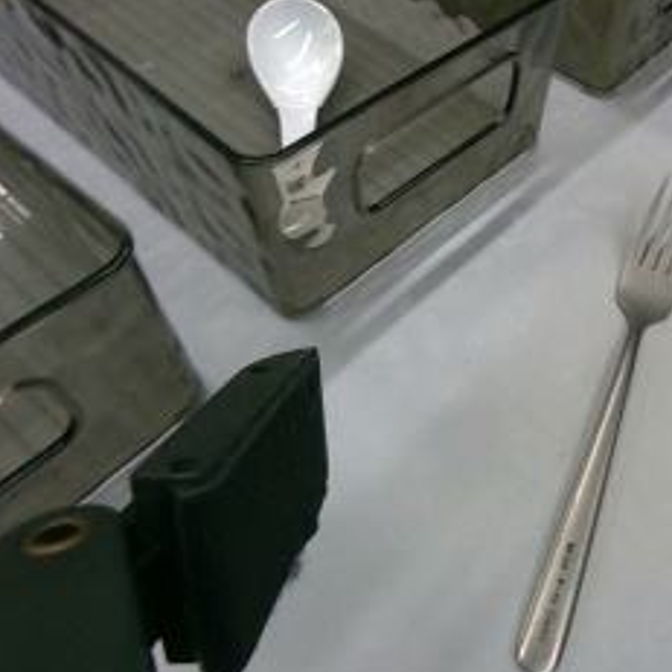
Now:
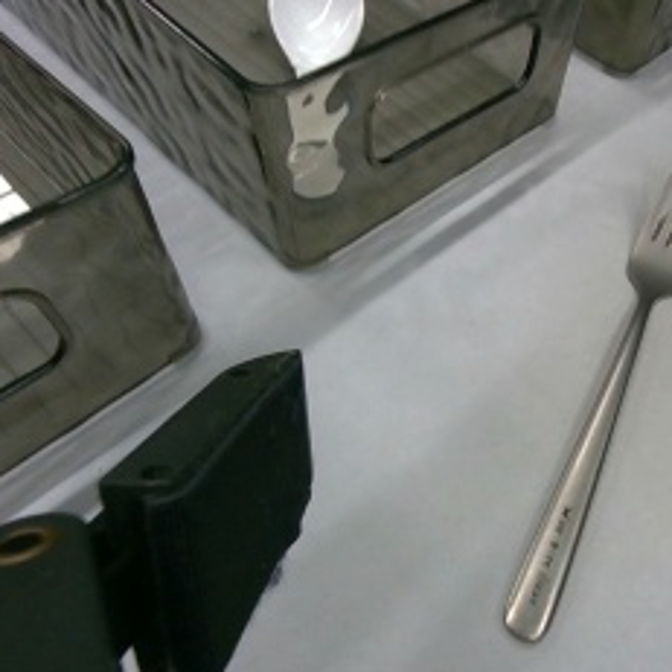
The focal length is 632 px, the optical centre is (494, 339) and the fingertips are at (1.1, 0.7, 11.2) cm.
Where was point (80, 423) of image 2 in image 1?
[92, 489]
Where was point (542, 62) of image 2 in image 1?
[522, 95]
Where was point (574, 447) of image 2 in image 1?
[574, 481]
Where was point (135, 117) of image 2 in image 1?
[121, 170]
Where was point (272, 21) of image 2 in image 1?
[252, 63]
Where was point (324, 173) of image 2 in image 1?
[315, 228]
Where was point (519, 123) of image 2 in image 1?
[504, 152]
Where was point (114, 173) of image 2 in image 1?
[117, 260]
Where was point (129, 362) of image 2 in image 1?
[138, 426]
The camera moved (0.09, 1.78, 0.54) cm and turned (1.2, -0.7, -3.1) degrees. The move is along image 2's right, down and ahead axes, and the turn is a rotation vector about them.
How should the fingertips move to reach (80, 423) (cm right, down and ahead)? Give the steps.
Match in image 1: (92, 489)
Lens distortion: small
Without the rotation = (92, 489) rotated by (-1.2, 0.7, 3.1) degrees = (93, 480)
Parallax in y = 480 − 423 = 57 px
Pixels from centre = 480 − 339 = 141 px
Depth = (focal length × move down − pixels from centre × move ahead) ÷ parallax = (632 × 1.78 − 141 × 0.54) ÷ 57 = (1124.96 − 76.14) ÷ 57 = 1048.82 ÷ 57 = 18.4 cm
Right of the camera ≈ -12.2 cm
Down from the camera ≈ 2.4 cm
From the fingertips = (right, down, depth) − fingertips = (-12.2, 2.4, 18.4) − (1.1, 0.7, 11.2) = (-13.3, 1.7, 7.2) cm
Would the fingertips close on that exact spot? no
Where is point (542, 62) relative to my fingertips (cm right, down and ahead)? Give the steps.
Match in image 1: (522, 95)
Lens distortion: small
Without the rotation = (522, 95) rotated by (-1.2, 0.7, 3.1) degrees = (542, 112)
Parallax in y = 112 − 62 = 50 px
Pixels from centre = 112 − 339 = -227 px
Depth = (focal length × move down − pixels from centre × move ahead) ÷ parallax = (632 × 1.78 − (-227) × 0.54) ÷ 50 = (1124.96 − (-122.58)) ÷ 50 = 1247.54 ÷ 50 = 25.0 cm
Right of the camera = (x − centre x) × depth ÷ focal length = (542 − 494) × 25.0 ÷ 632 = 1.9 cm
Down from the camera = (y − centre y) × depth ÷ focal length = (62 − 339) × 25.0 ÷ 632 = -11.0 cm
From the fingertips = (right, down, depth) − fingertips = (1.9, -11.0, 25.0) − (1.1, 0.7, 11.2) = (0.8, -11.7, 13.8) cm
Would the fingertips close on that exact spot? no
